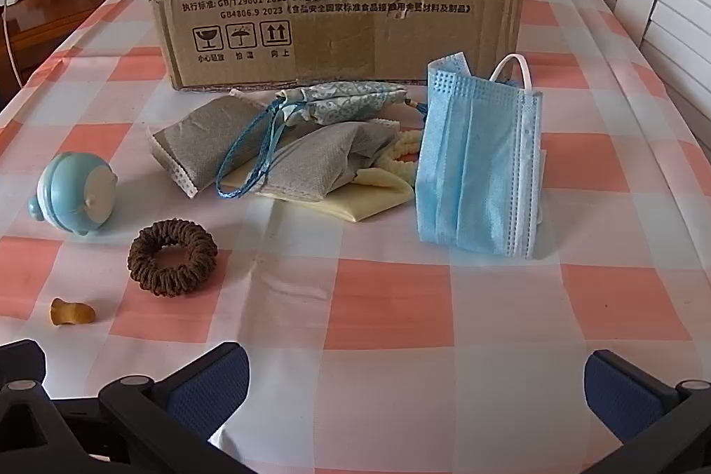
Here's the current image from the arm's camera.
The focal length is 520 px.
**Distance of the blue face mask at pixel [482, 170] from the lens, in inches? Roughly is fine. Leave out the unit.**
10

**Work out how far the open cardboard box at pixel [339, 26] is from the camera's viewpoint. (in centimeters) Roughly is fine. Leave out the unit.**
33

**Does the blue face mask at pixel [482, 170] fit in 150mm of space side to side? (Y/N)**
Y

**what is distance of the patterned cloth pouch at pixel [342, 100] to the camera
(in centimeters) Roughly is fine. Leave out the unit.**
30

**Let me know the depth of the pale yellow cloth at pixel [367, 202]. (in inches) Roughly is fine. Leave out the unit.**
11

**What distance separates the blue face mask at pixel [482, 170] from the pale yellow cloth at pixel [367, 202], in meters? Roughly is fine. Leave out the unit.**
0.06

